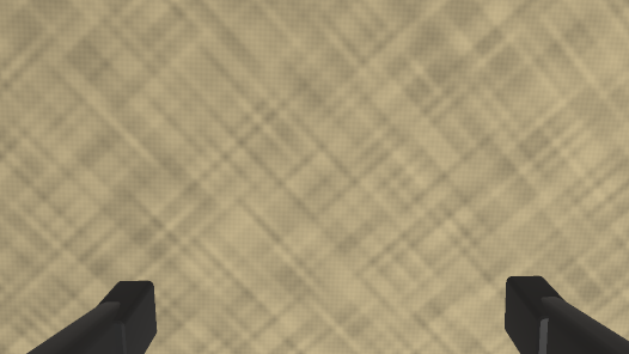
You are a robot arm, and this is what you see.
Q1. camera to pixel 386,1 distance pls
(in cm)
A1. 21.6

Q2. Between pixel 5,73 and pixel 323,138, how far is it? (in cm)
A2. 10.3

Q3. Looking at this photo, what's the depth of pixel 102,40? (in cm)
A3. 21.6

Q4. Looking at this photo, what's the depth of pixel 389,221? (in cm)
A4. 23.4

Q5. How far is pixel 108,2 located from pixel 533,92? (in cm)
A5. 13.9

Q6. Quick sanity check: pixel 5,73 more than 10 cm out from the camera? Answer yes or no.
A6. Yes.

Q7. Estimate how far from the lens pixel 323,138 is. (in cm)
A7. 22.6

